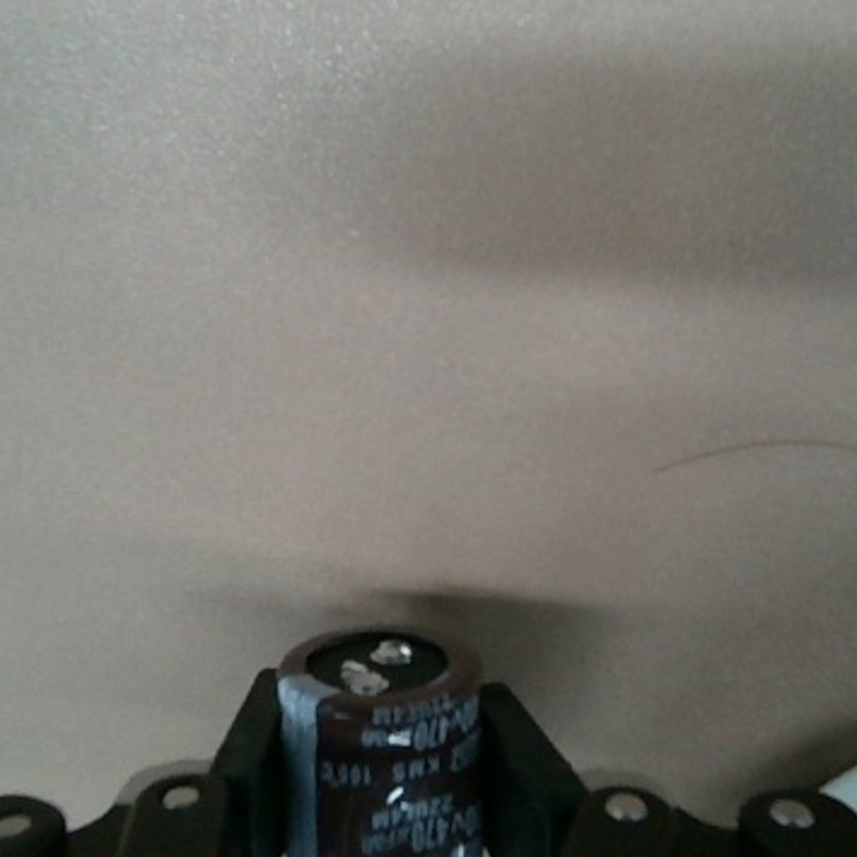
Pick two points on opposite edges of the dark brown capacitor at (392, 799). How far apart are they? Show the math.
True span ≈ 2.7 cm
Edges: (288, 799), (479, 799)
Span in the image = 479 − 288 = 191 px
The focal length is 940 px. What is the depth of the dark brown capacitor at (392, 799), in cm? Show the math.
Depth = focal length × true span ÷ span in the image = 940 × 2.7 ÷ 191 = 13.3 cm
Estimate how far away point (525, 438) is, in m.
0.153
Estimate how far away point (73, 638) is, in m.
0.177
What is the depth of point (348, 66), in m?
0.140
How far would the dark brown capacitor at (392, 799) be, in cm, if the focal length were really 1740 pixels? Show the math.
Depth = focal length × true span ÷ span in the image = 1740 × 2.7 ÷ 191 = 24.6 cm
